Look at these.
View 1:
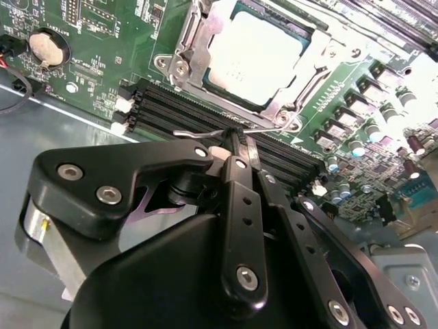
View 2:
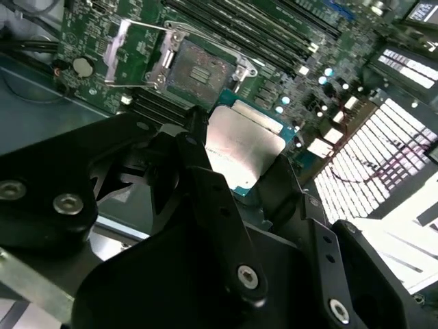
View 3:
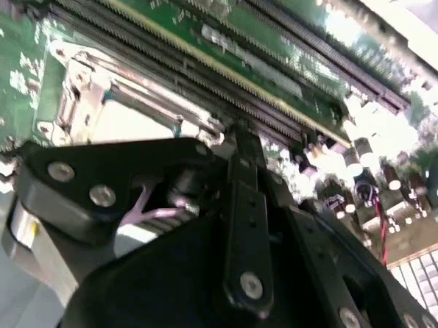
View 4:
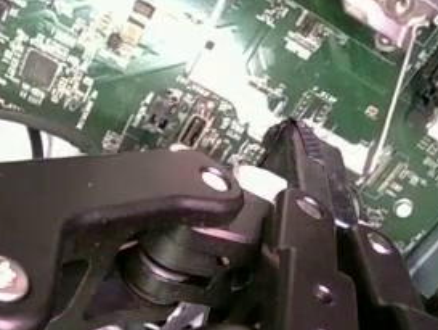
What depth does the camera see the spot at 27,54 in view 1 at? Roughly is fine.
The camera is 17 centimetres from the spot at 27,54 in view 1.
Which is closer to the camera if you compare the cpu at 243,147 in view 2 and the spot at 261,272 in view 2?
The spot at 261,272 in view 2 is closer.
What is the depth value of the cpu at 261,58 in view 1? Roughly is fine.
Somewhere near 15 centimetres.
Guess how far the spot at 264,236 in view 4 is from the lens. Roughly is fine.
12 centimetres or so.
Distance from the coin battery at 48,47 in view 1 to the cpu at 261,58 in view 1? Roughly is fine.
My estimate is 13 centimetres.
